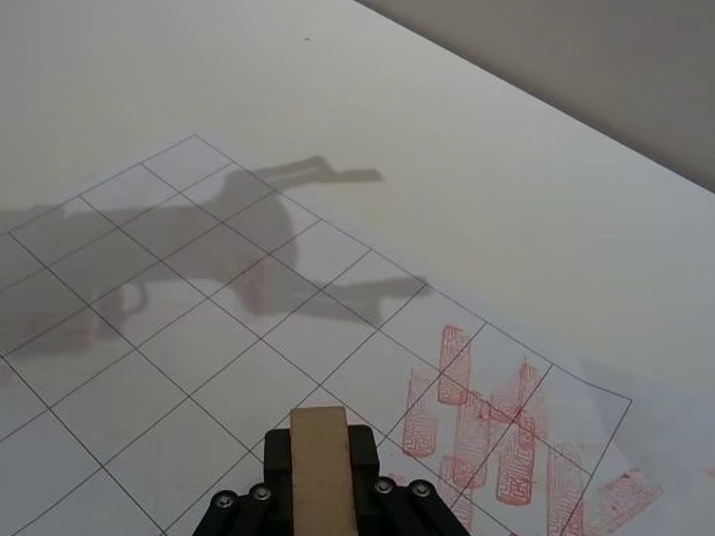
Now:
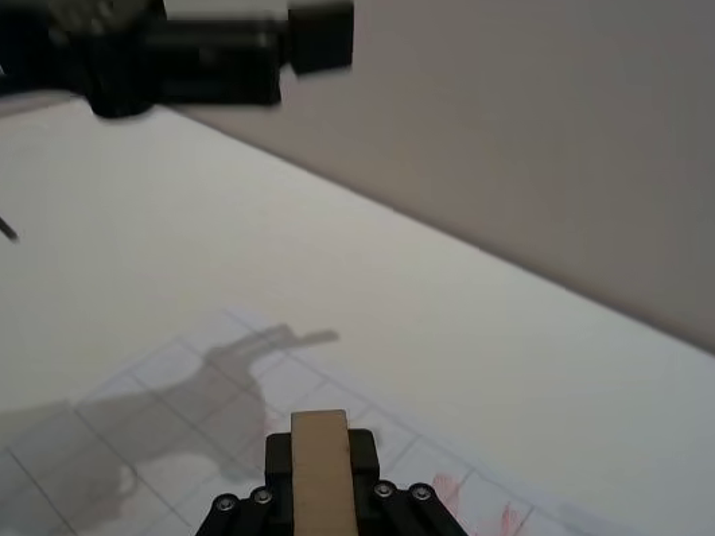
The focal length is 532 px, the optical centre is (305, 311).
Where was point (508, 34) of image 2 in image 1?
out of view
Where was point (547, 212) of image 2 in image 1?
[679, 9]
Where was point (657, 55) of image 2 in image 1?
out of view
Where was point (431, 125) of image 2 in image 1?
out of view
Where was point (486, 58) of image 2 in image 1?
out of view
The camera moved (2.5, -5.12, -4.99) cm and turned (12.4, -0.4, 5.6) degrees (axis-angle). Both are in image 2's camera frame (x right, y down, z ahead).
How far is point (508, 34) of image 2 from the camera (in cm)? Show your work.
In image 1: out of view, so can't triangulate
Estimated depth ~ 33.9 cm
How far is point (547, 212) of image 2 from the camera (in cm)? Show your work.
In image 1: (679, 9)
Lens distortion: small
Without the rotation = (679, 9) rotated by (-12.4, 0.4, -5.6) degrees = (625, 115)
Shift in y = 115 - 212 = -97 px
Pixels from centre = 115 - 311 = -196 px
Depth = (focal length * move down - pixels from centre * move ahead) / shift = (532 * (-5.12) - (-196) * (-4.99)) / (-97) = (-2723.84 - 978.04) / (-97) = -3701.88 / (-97) = 38.2 cm
